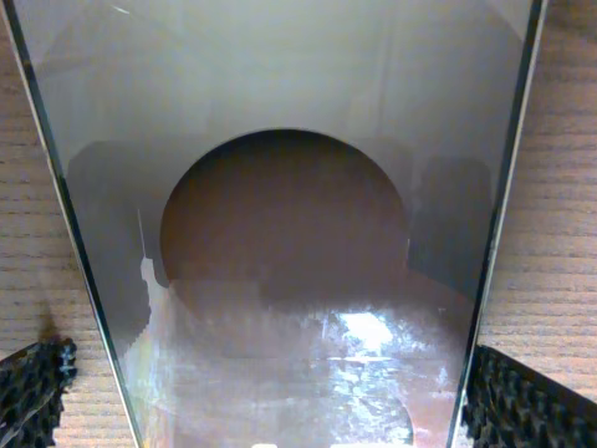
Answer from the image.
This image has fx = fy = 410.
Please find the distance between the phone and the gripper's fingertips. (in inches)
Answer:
2
